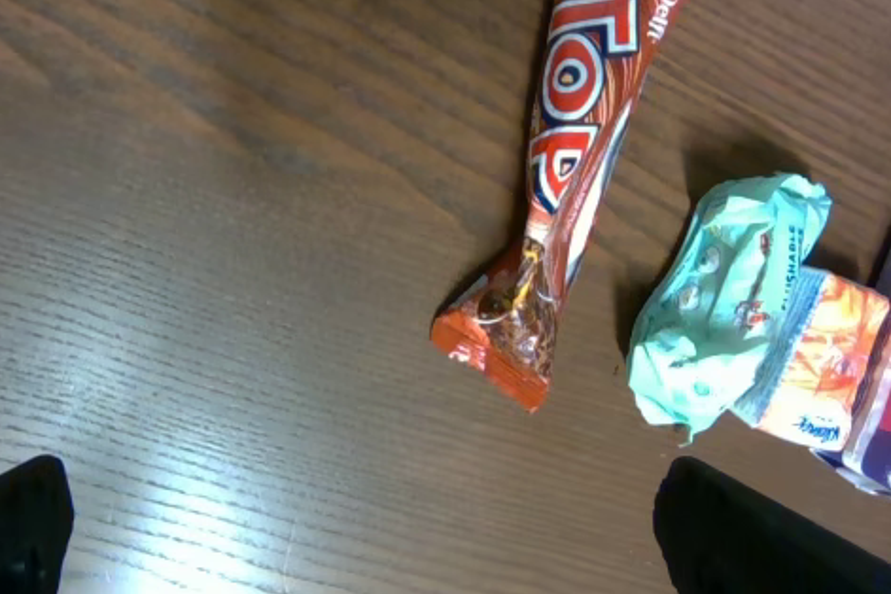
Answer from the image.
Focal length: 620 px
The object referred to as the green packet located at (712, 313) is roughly 4.3in long.
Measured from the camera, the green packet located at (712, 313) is 9.5in away.
